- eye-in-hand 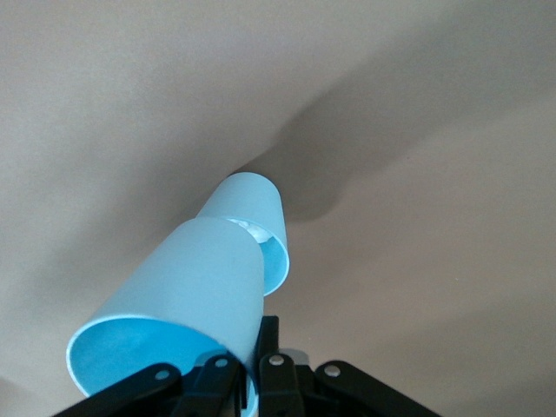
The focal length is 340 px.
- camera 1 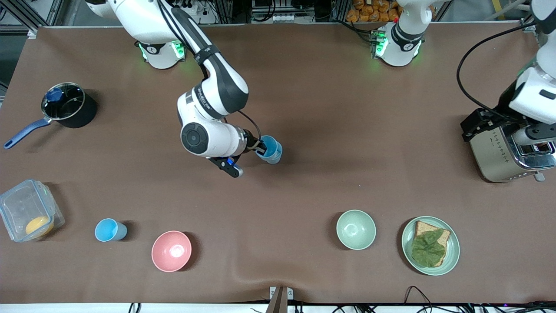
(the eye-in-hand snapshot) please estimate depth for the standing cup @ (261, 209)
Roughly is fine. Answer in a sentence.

Looking through the camera, the standing cup @ (261, 209) is about 22 centimeters away.

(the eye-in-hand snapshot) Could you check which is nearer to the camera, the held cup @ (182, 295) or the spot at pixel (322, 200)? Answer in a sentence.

Between the spot at pixel (322, 200) and the held cup @ (182, 295), the nearer to the camera turns out to be the held cup @ (182, 295).

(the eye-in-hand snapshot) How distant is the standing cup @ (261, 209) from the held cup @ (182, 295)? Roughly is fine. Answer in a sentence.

Measured in 3D, the distance from the held cup @ (182, 295) to the standing cup @ (261, 209) is 10 centimeters.

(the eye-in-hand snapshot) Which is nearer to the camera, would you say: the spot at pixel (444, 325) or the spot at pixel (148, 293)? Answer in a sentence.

Of the spot at pixel (444, 325) and the spot at pixel (148, 293), the camera is closer to the spot at pixel (148, 293).

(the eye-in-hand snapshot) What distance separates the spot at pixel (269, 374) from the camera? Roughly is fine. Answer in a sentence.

Measured from the camera, the spot at pixel (269, 374) is 11 centimeters away.

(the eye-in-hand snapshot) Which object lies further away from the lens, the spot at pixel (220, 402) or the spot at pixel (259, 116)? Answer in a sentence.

Depth comparison of the spot at pixel (220, 402) and the spot at pixel (259, 116): the farther is the spot at pixel (259, 116).

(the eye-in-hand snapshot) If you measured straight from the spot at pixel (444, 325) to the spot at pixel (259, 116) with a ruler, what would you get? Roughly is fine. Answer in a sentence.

The actual distance between the spot at pixel (444, 325) and the spot at pixel (259, 116) is close to 30 centimeters.

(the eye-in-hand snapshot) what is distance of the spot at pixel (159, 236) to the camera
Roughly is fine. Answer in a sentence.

The photo places the spot at pixel (159, 236) at a depth of 31 centimeters.

